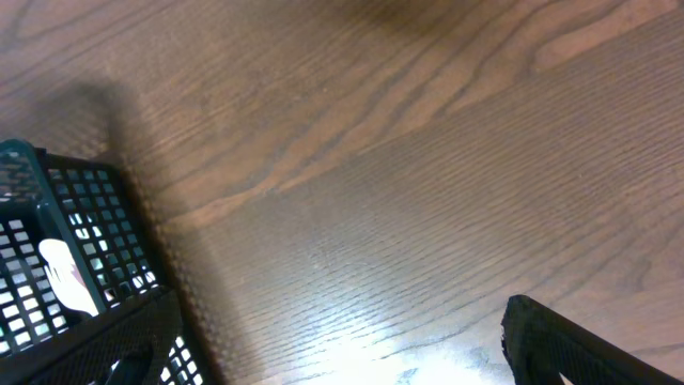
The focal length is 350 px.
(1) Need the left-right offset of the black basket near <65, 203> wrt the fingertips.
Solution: 199 mm to the left.
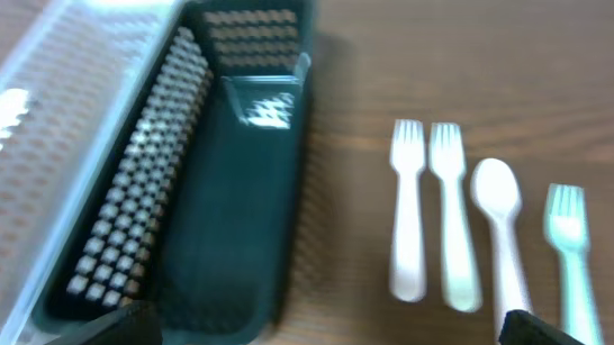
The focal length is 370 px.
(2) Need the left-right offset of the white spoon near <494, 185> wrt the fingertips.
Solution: 134 mm to the right.
